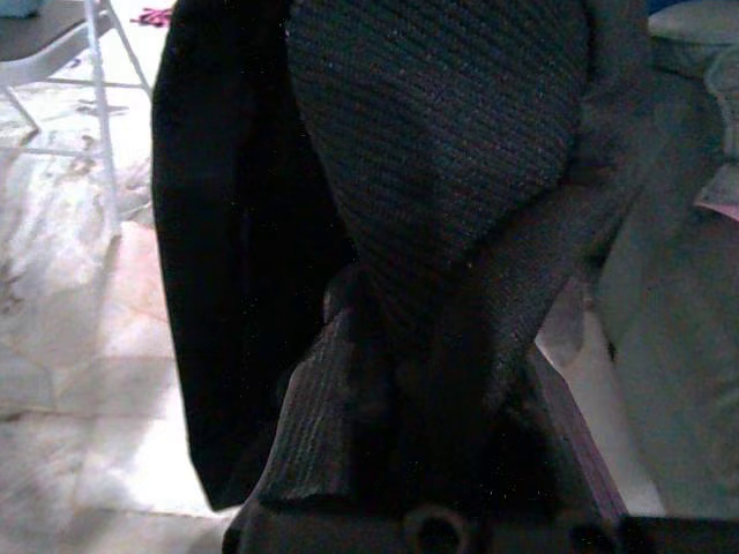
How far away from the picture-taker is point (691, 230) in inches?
24.33

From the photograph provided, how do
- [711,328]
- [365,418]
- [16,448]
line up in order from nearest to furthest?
[365,418], [711,328], [16,448]

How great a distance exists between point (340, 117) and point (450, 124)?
15mm

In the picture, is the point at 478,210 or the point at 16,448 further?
the point at 16,448

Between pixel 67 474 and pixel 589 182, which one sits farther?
pixel 67 474

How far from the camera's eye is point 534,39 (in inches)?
2.54

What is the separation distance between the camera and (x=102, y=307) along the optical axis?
97.2cm

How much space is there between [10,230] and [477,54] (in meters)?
1.36

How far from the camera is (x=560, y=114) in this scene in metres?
0.07

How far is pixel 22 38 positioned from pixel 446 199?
3.737 ft

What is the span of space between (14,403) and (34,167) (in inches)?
28.09

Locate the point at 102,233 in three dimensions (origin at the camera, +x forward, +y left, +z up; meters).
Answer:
(1.108, 0.639, 0.089)

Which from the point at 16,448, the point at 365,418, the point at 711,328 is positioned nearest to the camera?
the point at 365,418

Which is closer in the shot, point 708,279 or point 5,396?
point 708,279

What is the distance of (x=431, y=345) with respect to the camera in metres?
0.06

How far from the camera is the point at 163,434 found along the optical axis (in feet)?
2.66

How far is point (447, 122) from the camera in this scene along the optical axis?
0.06 m

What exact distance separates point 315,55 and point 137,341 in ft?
3.24

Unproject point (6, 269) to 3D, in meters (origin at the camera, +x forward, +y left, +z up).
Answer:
(1.026, 0.804, 0.003)

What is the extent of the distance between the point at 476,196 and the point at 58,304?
1130 millimetres

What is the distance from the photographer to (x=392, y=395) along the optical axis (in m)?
0.06

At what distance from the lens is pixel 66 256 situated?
1.05 metres

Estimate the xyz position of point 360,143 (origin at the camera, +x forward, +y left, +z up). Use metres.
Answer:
(0.063, 0.001, 0.017)
